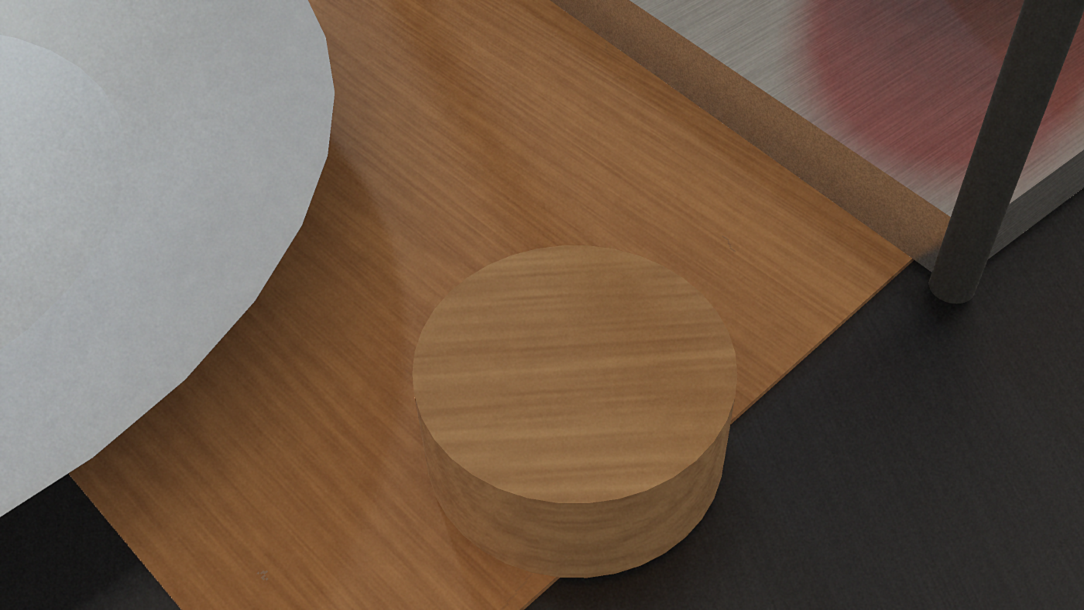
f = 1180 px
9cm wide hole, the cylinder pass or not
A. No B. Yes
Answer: B.
